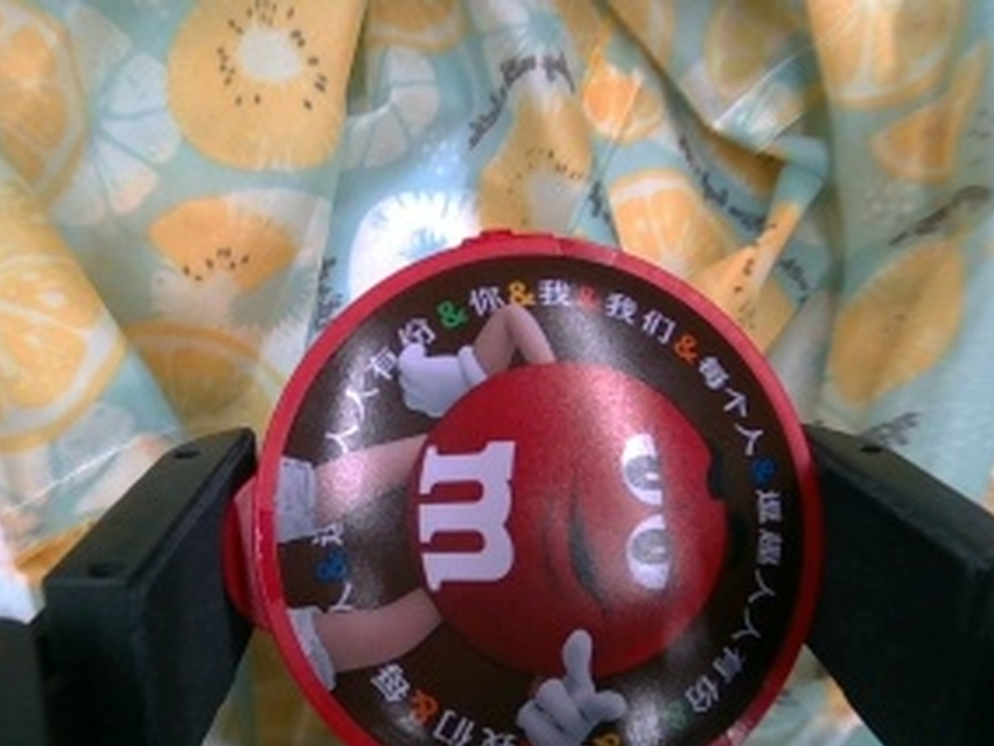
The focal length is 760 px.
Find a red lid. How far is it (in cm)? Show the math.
Position in the image: (540, 516)
Endpoints: (331, 326), (739, 735)
Size in the image = √((739 − 331)² + (735 − 326)²) = 578 px
Physical size ≈ 6.3 cm
Depth = focal length × physical size / size in the image = 760 × 6.3 / 578 = 8.3 cm
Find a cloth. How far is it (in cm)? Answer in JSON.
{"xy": [131, 176], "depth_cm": 15.6}
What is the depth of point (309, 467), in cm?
8.1
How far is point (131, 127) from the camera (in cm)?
15.6
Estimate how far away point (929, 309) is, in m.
0.151
